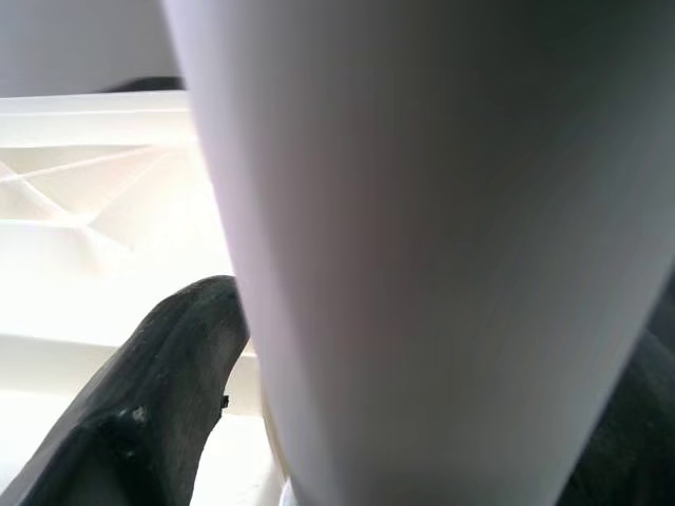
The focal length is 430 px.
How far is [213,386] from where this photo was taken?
0.234ft

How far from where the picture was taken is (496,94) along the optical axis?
41 mm

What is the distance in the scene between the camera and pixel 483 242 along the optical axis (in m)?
0.05

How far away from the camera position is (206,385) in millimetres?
69

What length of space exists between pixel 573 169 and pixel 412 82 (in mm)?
20

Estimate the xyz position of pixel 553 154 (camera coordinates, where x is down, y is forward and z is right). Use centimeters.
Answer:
(-1.0, 4.4, 2.2)

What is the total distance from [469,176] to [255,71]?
0.03 m

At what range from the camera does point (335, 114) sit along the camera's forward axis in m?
0.04

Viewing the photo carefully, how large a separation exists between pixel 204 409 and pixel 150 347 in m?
0.01

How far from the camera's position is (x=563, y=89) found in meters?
0.04

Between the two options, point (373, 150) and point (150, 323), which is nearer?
point (373, 150)

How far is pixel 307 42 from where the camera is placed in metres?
0.04

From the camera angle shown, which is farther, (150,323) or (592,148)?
(150,323)

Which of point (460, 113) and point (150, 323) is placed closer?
point (460, 113)

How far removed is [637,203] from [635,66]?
1.6 cm

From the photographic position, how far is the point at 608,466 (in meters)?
0.06

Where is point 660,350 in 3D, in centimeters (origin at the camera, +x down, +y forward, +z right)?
(1.5, 6.1, 4.7)

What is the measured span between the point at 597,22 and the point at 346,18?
0.076 ft

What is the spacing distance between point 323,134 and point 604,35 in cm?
2.8

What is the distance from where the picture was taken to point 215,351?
7.3 cm

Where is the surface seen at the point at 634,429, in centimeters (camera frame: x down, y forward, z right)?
(2.5, 5.8, 4.0)
